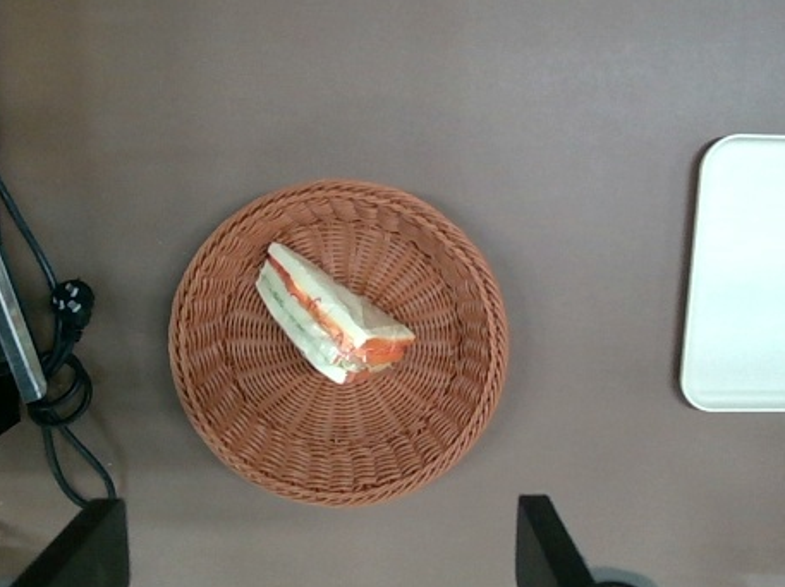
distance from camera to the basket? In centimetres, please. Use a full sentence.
Measured from the camera, the basket is 63.4 cm away.
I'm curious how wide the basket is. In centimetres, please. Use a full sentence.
In reality, the basket is 29.2 cm wide.
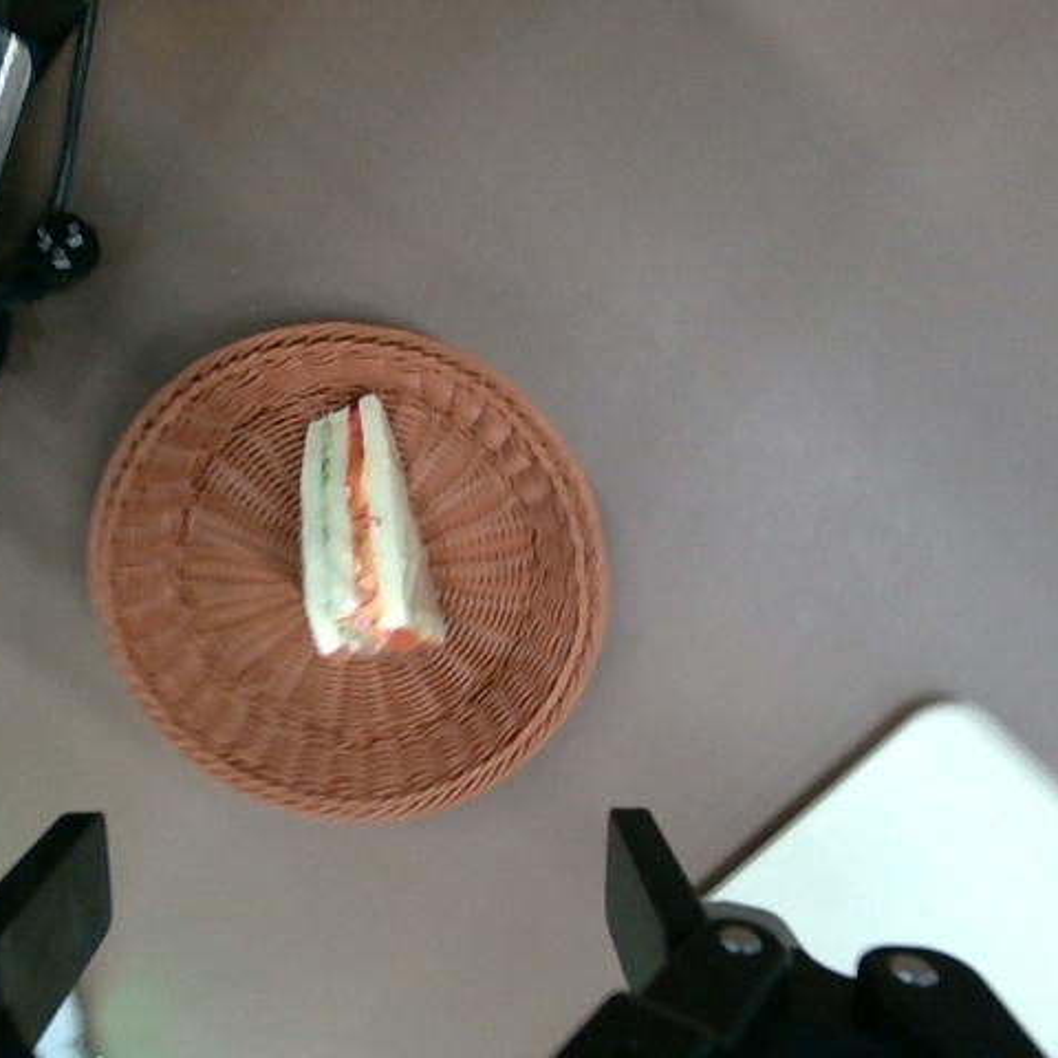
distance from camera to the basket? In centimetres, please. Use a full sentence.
Measured from the camera, the basket is 53.2 cm away.
